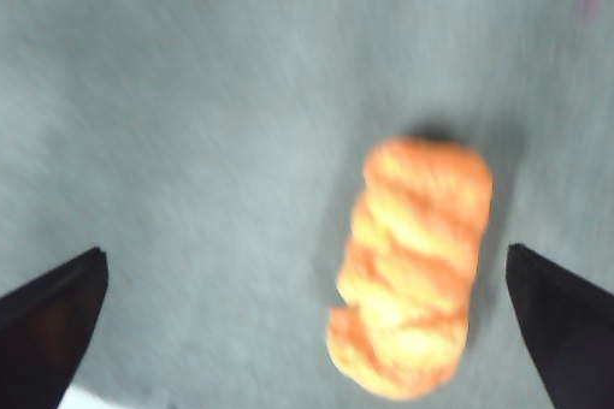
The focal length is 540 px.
Prompt: In order to align with the bread, should the arm translate left or right?
Response: Right

Prompt: To line the tool tip up with the bread, do you move up or down in the image?
Response: Down

Prompt: Along the tool's pointing axis, how far past the tip is the bread? [inches] A rough figure will do.
Response: About 3 inches

